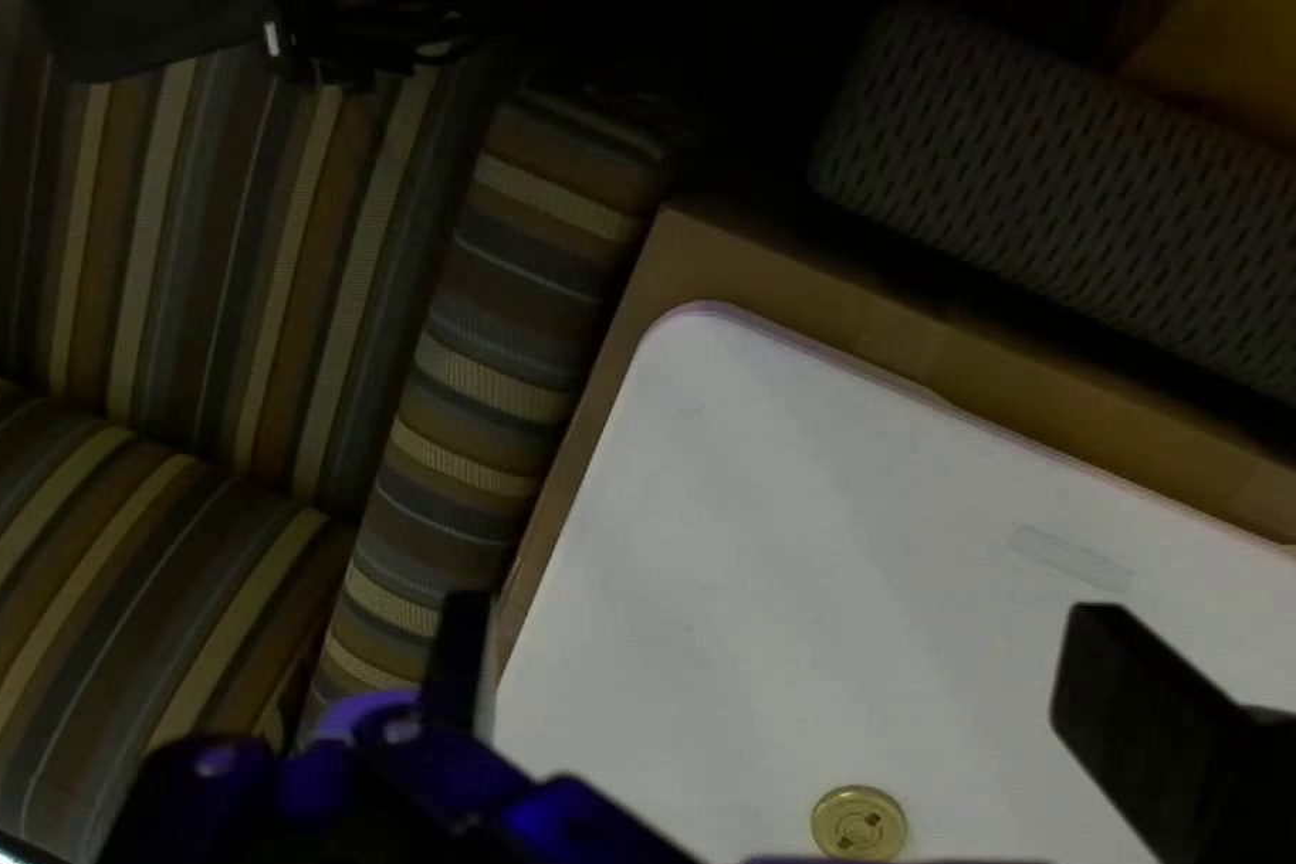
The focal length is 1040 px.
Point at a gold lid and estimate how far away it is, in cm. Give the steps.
Location: (859, 820)
Edges: (811, 822), (906, 822)
Size in pixels = 906 - 811 = 95 px
True size ≈ 6.7 cm
Distance = focal length · true size / size in pixels = 1040 · 6.7 / 95 = 73.3 cm
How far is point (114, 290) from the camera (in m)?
0.994
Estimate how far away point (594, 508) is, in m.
0.707
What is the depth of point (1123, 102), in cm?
63.1
